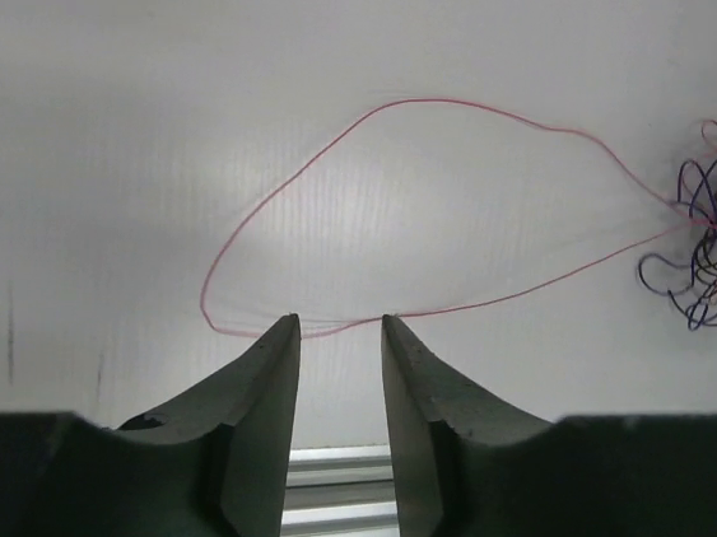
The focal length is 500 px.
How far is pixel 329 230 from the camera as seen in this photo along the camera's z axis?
0.937 ft

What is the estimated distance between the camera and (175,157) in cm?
25.2

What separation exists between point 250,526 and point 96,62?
0.240 meters

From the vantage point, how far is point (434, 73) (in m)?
0.290

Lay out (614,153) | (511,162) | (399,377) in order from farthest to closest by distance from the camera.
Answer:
(614,153) → (511,162) → (399,377)

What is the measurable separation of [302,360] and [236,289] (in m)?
0.059

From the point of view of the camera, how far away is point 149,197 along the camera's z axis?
0.823ft

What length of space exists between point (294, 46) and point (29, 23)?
0.124 meters

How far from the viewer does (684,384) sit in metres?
0.403

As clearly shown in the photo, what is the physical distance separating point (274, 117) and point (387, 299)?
124mm

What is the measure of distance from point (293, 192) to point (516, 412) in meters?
0.217

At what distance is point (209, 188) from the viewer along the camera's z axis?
0.260 m

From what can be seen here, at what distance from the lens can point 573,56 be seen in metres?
0.318

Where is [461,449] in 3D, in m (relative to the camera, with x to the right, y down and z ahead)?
(0.009, 0.016, 0.045)

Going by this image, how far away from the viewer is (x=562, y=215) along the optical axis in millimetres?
335

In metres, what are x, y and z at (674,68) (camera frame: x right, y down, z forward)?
(0.213, -0.136, 0.345)

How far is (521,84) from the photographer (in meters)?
0.309

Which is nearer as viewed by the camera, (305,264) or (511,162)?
(305,264)

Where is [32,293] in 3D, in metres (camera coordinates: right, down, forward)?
(-0.164, 0.012, 0.240)

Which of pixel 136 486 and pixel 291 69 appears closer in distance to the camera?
pixel 136 486

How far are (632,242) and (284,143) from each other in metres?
0.255

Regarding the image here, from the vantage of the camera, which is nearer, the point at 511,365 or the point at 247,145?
the point at 247,145

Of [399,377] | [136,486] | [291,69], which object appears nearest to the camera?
[136,486]
